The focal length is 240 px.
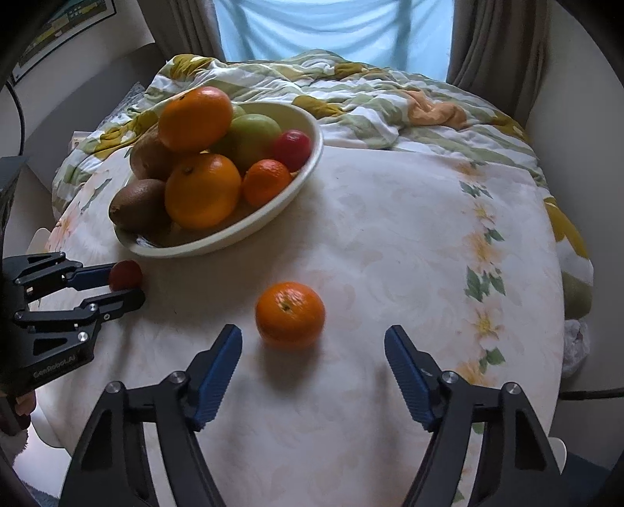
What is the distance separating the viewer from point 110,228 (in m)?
0.199

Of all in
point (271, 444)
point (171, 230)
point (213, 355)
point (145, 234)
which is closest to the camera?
point (213, 355)

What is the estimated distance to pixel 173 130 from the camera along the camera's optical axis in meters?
0.119

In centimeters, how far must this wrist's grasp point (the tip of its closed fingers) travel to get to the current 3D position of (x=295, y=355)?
1.9

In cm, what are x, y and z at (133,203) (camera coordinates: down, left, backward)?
(-4.4, 12.5, -12.9)

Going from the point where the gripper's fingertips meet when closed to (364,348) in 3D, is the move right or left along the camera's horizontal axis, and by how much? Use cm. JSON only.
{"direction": "right", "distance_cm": 2.9}

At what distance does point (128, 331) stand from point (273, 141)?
0.620ft

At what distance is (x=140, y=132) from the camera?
0.675 metres

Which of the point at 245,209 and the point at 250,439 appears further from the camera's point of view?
the point at 245,209

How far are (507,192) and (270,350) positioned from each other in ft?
0.841

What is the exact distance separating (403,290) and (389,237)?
40mm

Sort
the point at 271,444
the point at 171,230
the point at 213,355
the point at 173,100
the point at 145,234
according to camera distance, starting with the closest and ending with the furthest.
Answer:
the point at 213,355 < the point at 271,444 < the point at 145,234 < the point at 171,230 < the point at 173,100

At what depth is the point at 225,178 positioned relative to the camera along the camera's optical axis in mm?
142

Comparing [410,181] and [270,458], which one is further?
[410,181]

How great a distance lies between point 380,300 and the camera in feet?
0.467

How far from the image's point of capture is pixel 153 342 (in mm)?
139

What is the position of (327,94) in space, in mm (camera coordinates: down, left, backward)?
(-567, -50, -643)

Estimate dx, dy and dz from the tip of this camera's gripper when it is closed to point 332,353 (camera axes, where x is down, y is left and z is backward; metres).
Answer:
(0.013, -0.011, -0.001)

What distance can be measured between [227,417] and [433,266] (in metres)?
0.163

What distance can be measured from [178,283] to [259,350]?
82 mm

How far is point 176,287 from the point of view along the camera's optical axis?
0.157 metres

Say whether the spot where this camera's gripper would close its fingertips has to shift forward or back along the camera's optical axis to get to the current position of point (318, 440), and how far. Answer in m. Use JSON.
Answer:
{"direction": "back", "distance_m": 0.022}

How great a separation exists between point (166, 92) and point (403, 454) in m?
1.273

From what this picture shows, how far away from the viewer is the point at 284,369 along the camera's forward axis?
0.128 metres

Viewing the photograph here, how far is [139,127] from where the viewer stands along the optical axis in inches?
26.10

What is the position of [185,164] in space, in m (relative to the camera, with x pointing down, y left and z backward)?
(-0.070, 0.087, -0.136)

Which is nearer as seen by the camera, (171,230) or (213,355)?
(213,355)
